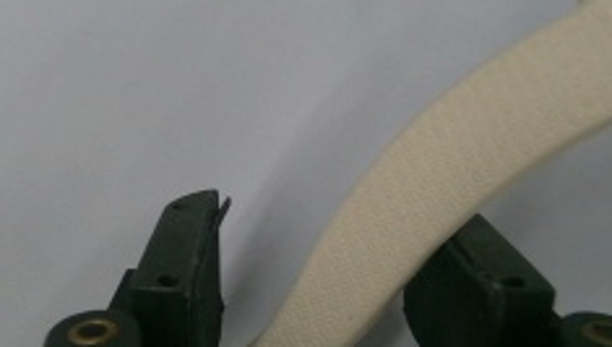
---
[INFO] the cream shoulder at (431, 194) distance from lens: 70 mm
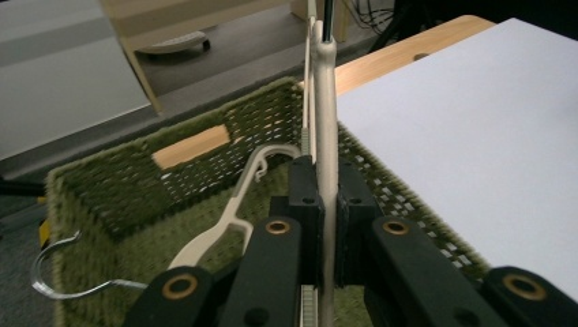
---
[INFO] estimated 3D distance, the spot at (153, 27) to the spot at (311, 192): 1409 mm
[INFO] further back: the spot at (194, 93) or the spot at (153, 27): the spot at (194, 93)
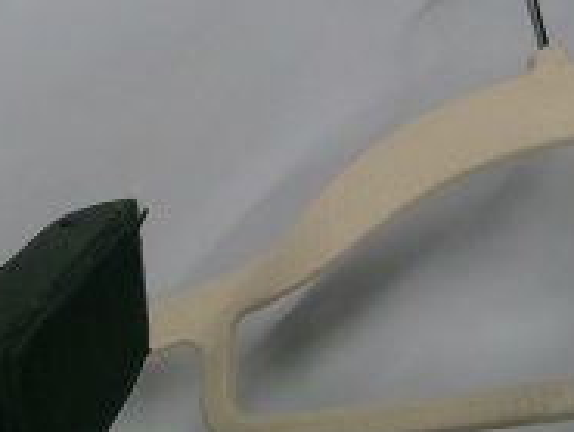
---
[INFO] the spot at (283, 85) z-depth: 193 mm
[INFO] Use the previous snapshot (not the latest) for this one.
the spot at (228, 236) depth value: 337 mm
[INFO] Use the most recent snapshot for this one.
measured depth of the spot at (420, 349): 155 mm
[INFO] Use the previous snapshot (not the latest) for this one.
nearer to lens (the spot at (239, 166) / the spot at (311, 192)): the spot at (311, 192)
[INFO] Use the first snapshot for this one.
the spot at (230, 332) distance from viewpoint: 102 mm
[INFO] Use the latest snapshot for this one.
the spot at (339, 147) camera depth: 182 mm
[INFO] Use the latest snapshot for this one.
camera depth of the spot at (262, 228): 171 mm
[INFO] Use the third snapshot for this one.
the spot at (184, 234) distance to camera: 172 mm
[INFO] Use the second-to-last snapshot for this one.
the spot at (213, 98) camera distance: 1515 mm
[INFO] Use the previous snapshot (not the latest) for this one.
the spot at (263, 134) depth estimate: 369 mm
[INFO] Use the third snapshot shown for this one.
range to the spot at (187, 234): 172 mm
